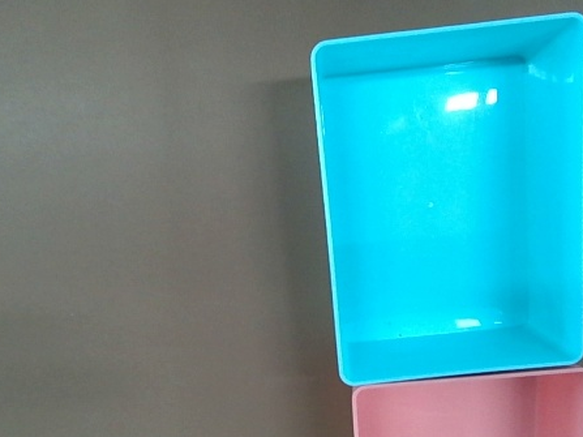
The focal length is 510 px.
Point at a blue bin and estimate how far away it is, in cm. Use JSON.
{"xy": [451, 128], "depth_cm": 54.8}
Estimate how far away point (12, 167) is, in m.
0.57
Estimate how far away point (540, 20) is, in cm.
43.3
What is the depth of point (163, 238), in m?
0.58
